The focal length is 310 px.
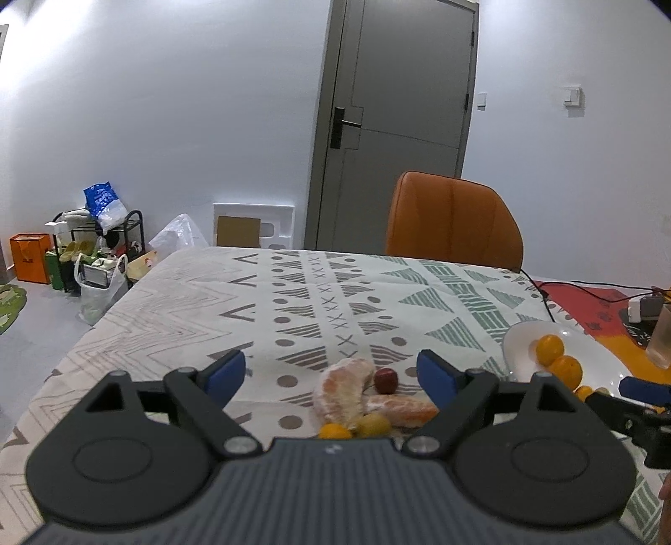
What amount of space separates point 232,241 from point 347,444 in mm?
1742

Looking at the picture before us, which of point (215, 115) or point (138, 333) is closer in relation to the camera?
point (138, 333)

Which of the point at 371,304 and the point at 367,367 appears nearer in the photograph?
the point at 367,367

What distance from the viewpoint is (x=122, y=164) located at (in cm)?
146.1

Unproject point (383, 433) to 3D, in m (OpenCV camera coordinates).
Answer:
(0.037, 0.113, 0.209)

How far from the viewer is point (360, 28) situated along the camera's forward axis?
130.5 cm

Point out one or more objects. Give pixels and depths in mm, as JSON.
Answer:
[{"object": "peeled orange segment", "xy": [342, 387], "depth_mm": 251}, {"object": "desk", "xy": [293, 294], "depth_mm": 418}, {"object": "small red fruit", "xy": [386, 380], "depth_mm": 265}, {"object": "orange chair", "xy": [453, 222], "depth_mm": 868}]

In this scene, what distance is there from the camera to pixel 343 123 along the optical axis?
1.546 meters

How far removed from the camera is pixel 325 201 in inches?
67.73

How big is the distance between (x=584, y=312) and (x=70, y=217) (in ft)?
7.535

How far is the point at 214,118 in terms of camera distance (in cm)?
144.8

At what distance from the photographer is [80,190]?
1461mm

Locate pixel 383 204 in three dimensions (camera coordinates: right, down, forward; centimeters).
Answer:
(29.4, -43.6, 176.3)

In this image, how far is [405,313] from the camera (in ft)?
1.308

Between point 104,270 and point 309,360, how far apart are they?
151.3 centimetres

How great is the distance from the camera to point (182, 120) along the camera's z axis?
4.670 feet

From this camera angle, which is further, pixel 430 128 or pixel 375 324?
pixel 430 128

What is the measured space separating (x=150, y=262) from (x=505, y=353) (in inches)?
68.37
